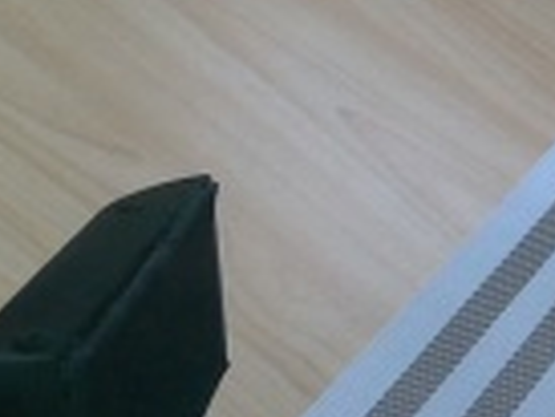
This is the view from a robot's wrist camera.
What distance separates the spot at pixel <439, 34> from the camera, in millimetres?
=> 338
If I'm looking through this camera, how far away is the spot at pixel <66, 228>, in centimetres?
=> 31.5
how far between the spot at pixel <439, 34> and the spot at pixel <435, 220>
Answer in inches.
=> 3.3
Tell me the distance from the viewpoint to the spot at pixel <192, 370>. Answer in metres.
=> 0.091
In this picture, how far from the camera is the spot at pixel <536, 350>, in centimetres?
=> 27.0
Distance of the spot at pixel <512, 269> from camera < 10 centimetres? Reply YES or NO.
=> NO
